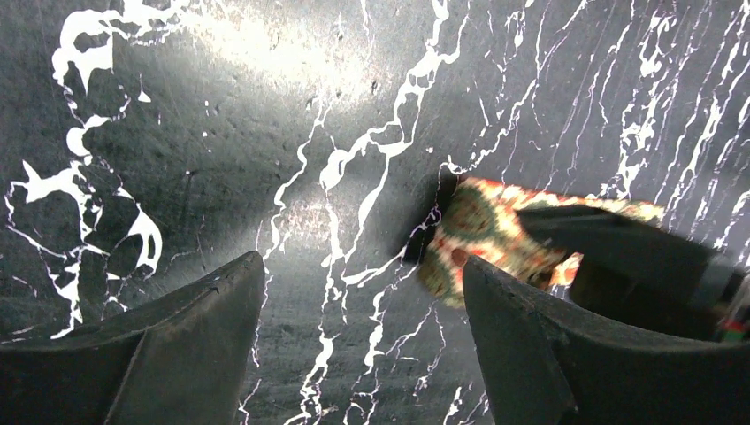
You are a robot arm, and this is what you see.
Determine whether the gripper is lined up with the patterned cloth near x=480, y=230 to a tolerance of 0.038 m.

No

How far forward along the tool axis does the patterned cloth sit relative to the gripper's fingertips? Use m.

Roughly 0.044 m

